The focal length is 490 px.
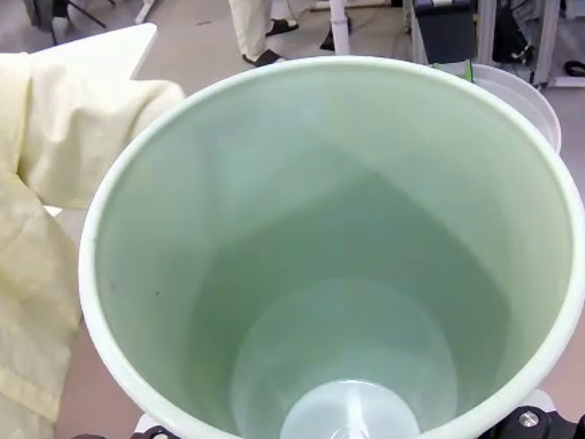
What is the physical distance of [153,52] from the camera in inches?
108.17

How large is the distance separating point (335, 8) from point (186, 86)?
1.032m

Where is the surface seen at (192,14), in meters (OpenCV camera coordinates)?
(-0.681, -1.356, 2.992)

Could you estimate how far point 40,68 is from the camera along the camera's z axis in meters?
0.434

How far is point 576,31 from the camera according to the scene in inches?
87.26

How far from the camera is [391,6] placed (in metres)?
2.574

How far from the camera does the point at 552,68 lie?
2.046 meters

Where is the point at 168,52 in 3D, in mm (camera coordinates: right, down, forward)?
(-750, -983, 2717)

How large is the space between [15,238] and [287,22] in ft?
7.875

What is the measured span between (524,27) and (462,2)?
214.0cm

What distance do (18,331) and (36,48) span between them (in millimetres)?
3568

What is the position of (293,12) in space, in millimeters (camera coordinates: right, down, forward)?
(-2, -1214, 2685)

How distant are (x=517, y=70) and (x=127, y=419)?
1.995 metres

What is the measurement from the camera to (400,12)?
98.64 inches

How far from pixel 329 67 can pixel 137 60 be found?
962 mm

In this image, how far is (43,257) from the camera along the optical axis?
493mm

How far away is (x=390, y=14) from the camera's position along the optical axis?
8.249 feet

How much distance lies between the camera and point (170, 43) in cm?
278.5
